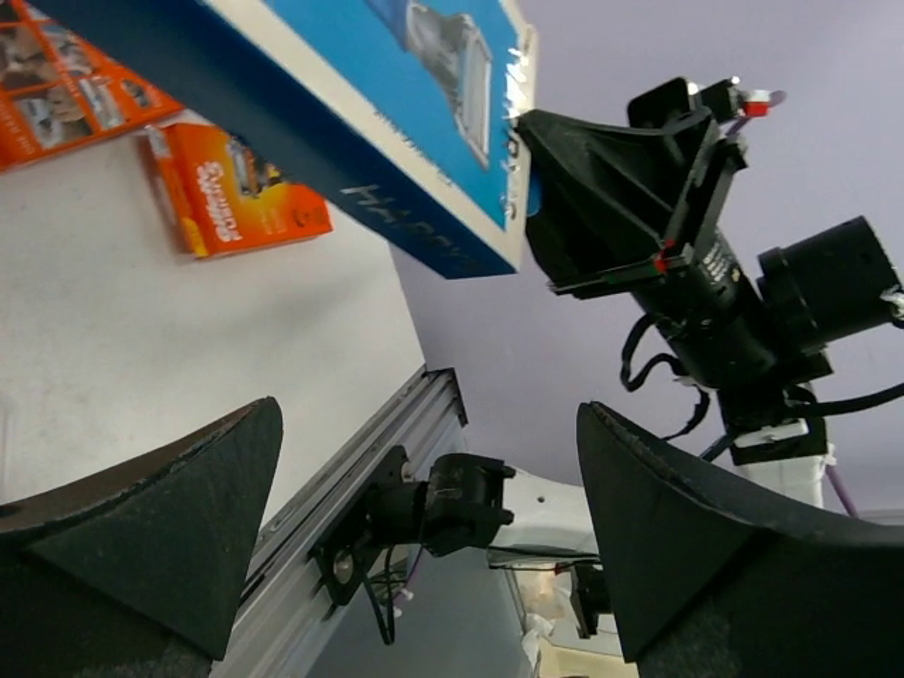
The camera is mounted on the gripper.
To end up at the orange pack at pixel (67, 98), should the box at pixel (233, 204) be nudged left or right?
Left
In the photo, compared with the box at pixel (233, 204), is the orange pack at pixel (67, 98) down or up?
Up
